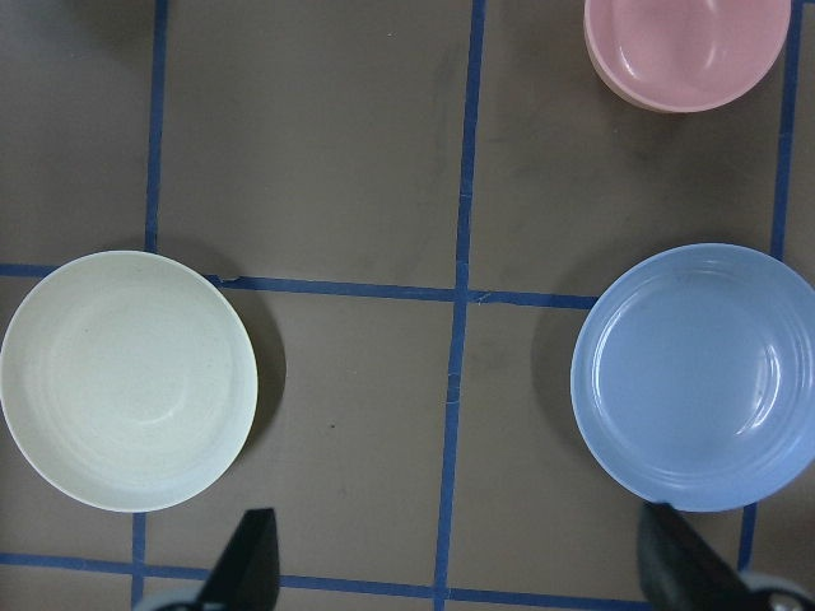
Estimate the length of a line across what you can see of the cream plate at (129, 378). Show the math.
Physical size ≈ 20.1 cm
Edge pixels: (129, 251), (129, 512)
Apparent size = 512 - 251 = 261 px
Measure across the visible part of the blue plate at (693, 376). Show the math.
Physical size ≈ 20.1 cm
Edge pixels: (692, 245), (692, 511)
Apparent size = 511 - 245 = 266 px
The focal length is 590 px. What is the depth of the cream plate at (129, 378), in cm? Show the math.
Depth = focal length · physical size / apparent size = 590 · 20.1 / 261 = 45.4 cm
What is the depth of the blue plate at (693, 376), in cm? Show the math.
Depth = focal length · physical size / apparent size = 590 · 20.1 / 266 = 44.6 cm
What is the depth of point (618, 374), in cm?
45.7
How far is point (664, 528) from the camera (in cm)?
13.3
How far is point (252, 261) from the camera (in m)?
0.47
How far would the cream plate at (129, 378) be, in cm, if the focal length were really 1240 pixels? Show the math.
Depth = focal length · physical size / apparent size = 1240 · 20.1 / 261 = 95.5 cm
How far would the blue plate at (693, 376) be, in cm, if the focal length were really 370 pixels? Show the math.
Depth = focal length · physical size / apparent size = 370 · 20.1 / 266 = 28.0 cm
